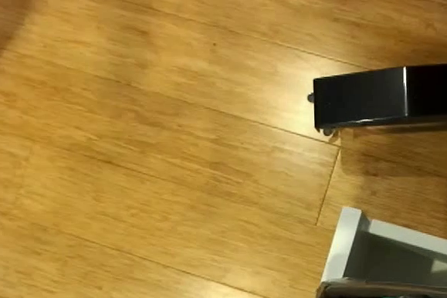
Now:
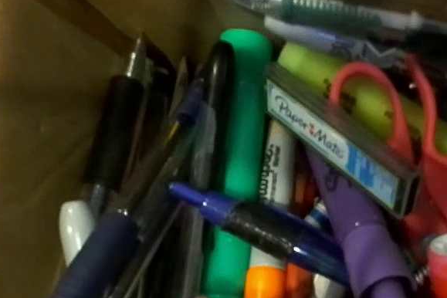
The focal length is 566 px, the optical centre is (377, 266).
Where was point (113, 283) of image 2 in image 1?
out of view
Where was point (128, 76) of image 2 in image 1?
out of view
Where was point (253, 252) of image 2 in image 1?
out of view
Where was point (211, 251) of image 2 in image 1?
out of view
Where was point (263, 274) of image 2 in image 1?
out of view
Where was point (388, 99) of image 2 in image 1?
out of view
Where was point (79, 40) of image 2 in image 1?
out of view
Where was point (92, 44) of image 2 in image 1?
out of view
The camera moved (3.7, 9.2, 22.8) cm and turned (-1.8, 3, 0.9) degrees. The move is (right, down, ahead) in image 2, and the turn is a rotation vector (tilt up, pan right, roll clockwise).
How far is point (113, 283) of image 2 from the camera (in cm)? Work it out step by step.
In image 1: out of view, so can't triangulate
Depth: about 15.8 cm
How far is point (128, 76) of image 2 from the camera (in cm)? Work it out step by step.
In image 1: out of view, so can't triangulate
Depth: about 19.2 cm
